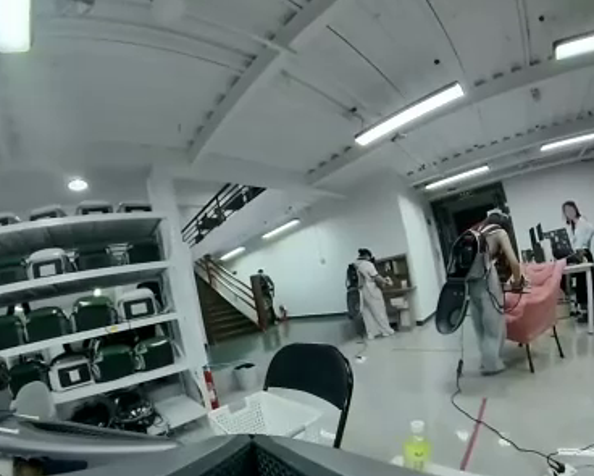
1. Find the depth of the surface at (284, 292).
From where the picture was taken, the surface at (284, 292) is about 6.12m away.
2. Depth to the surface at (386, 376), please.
The surface at (386, 376) sits 2.12m from the camera.
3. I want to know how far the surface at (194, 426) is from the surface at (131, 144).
Between the surface at (194, 426) and the surface at (131, 144), the distance is 2.91m.
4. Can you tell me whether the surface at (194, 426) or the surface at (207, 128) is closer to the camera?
Of the two, the surface at (194, 426) and the surface at (207, 128), the one nearest the camera is the surface at (194, 426).
